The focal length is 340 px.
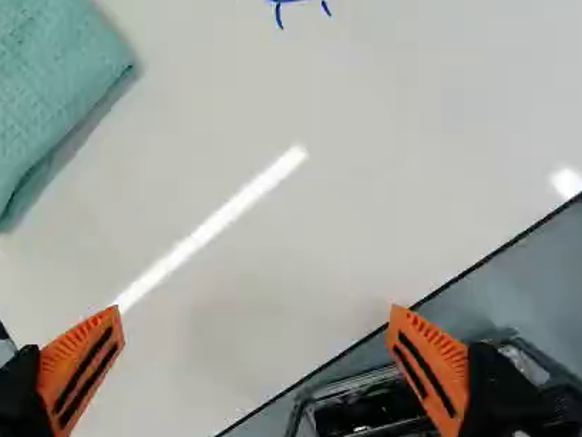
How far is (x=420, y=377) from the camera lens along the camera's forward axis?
0.149m

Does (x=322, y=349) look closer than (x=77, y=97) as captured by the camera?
Yes

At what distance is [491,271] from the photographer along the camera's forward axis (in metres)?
0.891

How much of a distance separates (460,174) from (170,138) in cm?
16.6

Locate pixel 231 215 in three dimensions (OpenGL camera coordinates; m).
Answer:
(-0.036, 0.002, -0.204)

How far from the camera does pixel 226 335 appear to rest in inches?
8.05

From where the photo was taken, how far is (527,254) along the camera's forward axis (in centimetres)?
88.3

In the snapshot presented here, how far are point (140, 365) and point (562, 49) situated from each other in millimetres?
289

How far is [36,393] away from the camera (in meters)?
0.102

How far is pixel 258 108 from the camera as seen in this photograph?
7.96 inches

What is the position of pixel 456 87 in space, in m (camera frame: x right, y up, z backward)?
(0.081, 0.065, -0.184)

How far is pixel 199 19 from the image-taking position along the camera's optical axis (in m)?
0.210

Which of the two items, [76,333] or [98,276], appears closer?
[76,333]

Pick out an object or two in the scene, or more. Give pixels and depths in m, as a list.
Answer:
- white table [350, 140]: 0.192 m

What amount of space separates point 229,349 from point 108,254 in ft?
0.344

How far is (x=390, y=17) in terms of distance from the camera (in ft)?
0.623

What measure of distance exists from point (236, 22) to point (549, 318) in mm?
1002

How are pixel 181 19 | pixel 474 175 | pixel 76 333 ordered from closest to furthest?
pixel 76 333
pixel 474 175
pixel 181 19
